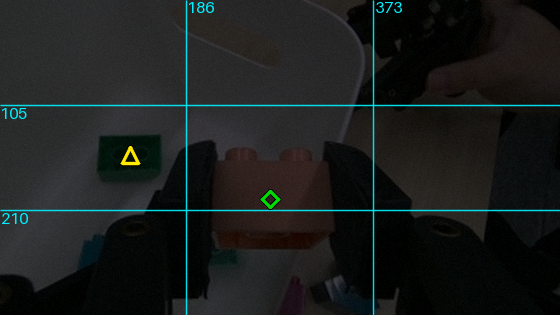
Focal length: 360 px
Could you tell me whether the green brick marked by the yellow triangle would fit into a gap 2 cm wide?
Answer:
no
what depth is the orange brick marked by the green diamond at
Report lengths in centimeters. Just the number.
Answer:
9.6
